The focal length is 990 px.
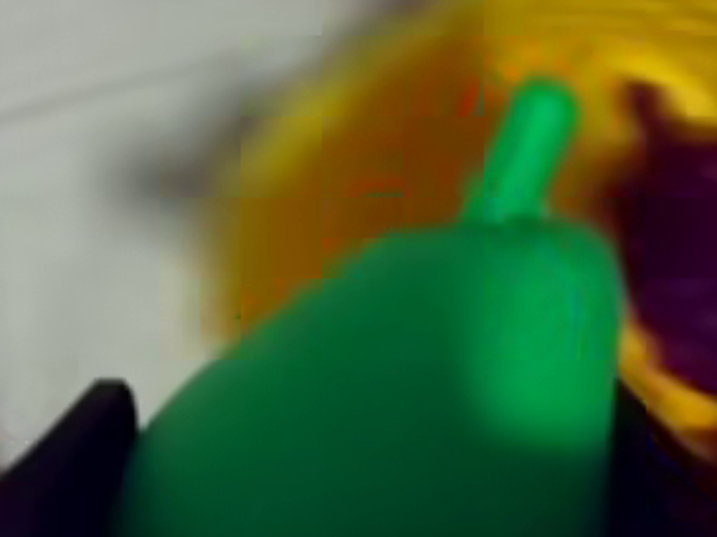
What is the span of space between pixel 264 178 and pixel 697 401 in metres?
0.16

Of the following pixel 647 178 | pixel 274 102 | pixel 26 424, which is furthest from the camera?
pixel 26 424

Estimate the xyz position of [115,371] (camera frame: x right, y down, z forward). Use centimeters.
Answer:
(-8.5, 3.6, 33.6)

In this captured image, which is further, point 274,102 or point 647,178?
point 274,102

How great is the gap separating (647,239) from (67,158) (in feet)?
0.63

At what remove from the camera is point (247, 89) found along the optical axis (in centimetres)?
31.7

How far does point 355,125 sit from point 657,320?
0.12 metres

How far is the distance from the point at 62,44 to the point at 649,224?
0.20 m

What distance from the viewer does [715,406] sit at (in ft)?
0.94

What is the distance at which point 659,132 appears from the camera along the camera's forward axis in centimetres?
27.4

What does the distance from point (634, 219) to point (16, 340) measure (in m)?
0.21

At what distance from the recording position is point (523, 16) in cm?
21.5

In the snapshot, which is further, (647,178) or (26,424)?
(26,424)

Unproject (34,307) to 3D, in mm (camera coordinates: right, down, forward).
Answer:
(-115, 15, 336)

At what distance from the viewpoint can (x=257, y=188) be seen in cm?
21.2

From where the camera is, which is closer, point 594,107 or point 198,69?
point 594,107

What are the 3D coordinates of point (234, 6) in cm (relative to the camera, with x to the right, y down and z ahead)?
(-4.1, -8.6, 31.3)

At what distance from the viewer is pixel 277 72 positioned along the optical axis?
31.6 cm

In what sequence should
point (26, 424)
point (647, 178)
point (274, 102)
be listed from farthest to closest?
point (26, 424) → point (274, 102) → point (647, 178)

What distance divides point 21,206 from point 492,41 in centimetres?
18.9

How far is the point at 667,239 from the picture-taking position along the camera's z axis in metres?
0.27

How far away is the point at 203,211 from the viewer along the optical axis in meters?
0.33

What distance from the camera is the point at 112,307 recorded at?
33.3cm
